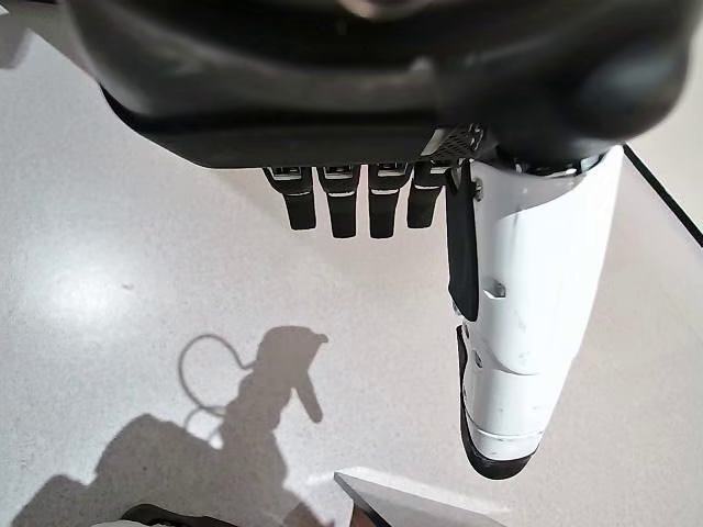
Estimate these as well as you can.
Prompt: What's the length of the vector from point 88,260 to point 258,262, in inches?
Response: 10.1 in

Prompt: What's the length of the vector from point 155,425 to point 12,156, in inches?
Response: 19.8 in

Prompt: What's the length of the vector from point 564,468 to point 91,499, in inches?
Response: 29.6 in

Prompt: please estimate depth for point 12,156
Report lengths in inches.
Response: 23.0 in

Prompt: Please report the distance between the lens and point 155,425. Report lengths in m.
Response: 0.490 m

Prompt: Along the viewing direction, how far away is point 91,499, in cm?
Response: 43.5 cm

